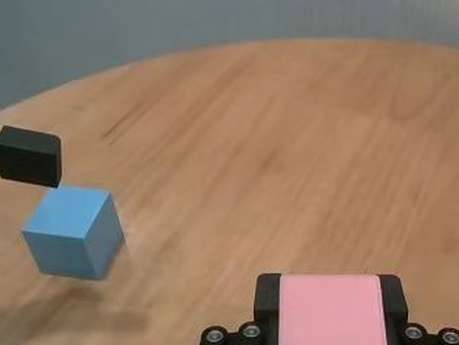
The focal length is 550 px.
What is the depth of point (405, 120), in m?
0.349
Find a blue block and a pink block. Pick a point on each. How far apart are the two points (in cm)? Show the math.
Blue block: at (73, 235), depth ≈ 23.4 cm
Pink block: at (334, 336), depth ≈ 14.3 cm
Gap across the image ≈ 10.6 cm
Depth gap = 23.4 - 14.3 = 9.1 cm
Straight-line distance = sqrt(gap across the image^2 + depth gap^2) = sqrt(10.6^2 + 9.1^2) = 14.0 cm
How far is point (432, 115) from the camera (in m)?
0.354
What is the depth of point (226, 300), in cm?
24.6
